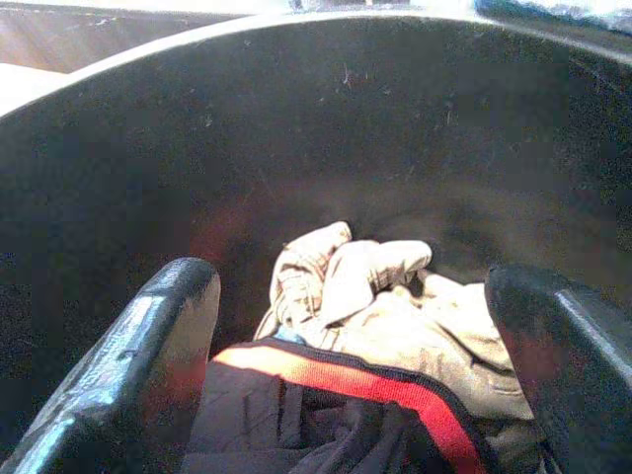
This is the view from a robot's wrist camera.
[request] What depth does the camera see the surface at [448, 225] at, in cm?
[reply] 24.4
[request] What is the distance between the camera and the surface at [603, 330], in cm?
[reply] 6.5
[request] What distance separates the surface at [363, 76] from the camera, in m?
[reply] 0.194
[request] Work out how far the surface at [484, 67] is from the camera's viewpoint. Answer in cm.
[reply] 16.5
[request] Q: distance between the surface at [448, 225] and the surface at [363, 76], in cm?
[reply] 10.3
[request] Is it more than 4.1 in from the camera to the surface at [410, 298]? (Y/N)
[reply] Y.
